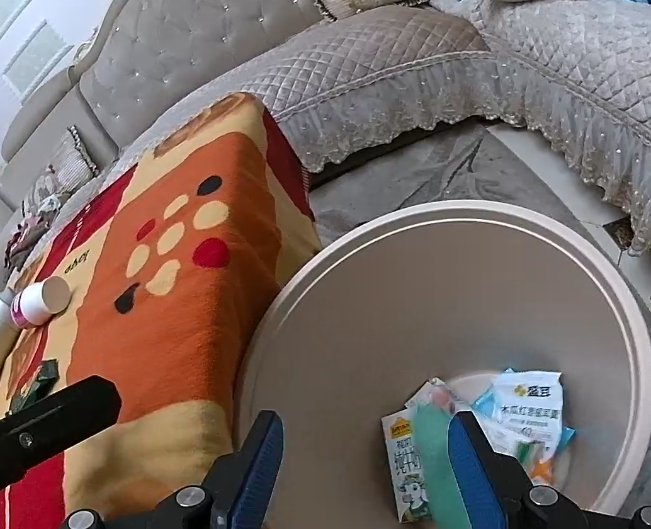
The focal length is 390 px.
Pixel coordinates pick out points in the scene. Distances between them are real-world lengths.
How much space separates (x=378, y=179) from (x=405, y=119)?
0.193 meters

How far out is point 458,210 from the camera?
265 millimetres

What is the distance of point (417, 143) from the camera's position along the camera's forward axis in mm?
1122

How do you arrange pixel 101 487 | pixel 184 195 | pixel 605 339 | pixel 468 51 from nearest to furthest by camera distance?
pixel 101 487 → pixel 605 339 → pixel 184 195 → pixel 468 51

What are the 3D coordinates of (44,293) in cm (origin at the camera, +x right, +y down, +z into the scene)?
(-29.9, 1.8, 33.3)

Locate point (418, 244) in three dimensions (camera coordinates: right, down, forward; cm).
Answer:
(7.1, -1.6, 29.3)

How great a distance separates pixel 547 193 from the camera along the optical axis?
787 millimetres

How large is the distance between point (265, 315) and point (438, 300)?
14.9 cm

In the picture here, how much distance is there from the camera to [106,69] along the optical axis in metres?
1.385

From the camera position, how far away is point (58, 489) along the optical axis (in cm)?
18.1

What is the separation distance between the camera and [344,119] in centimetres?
102.8

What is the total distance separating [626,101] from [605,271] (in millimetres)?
456

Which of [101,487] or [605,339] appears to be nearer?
[101,487]

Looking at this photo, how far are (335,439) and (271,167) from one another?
12.15 inches

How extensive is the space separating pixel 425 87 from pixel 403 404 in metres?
0.879

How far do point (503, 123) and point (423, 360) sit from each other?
3.017 feet

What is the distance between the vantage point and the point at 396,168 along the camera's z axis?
1085 mm

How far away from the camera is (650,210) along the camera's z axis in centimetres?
43.1

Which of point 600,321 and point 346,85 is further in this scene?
point 346,85

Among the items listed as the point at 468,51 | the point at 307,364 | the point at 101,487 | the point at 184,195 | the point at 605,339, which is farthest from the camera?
the point at 468,51

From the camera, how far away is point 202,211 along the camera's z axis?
301 millimetres

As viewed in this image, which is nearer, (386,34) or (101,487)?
(101,487)

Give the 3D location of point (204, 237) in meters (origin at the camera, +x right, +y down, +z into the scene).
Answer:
(-0.088, -0.021, 0.272)
